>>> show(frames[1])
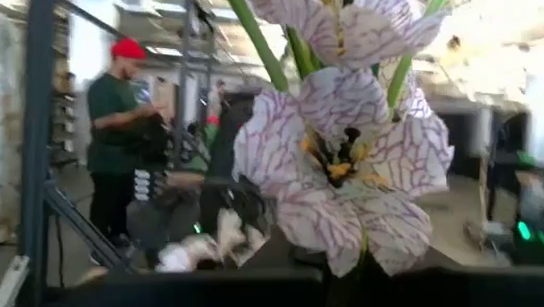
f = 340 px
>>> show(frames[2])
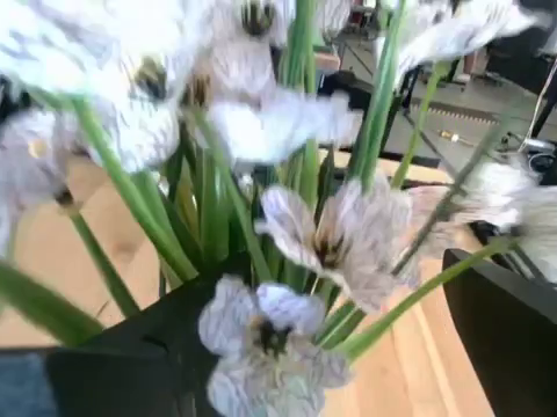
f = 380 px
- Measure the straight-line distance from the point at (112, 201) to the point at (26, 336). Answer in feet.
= 0.7
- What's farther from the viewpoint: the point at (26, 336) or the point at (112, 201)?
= point at (112, 201)
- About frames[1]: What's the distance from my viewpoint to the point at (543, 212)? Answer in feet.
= 9.8
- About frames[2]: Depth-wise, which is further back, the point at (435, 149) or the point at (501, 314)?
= point at (435, 149)
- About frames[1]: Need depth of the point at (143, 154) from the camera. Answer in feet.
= 7.4
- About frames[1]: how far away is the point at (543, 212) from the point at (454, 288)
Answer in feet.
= 12.8
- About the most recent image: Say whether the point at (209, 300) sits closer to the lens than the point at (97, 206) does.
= yes
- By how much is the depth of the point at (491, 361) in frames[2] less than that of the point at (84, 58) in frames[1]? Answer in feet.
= 14.2
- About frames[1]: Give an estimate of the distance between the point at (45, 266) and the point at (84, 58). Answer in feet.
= 14.8
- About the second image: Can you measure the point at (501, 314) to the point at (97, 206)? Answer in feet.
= 1.7
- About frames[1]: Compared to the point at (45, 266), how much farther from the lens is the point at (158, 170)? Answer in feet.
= 5.2
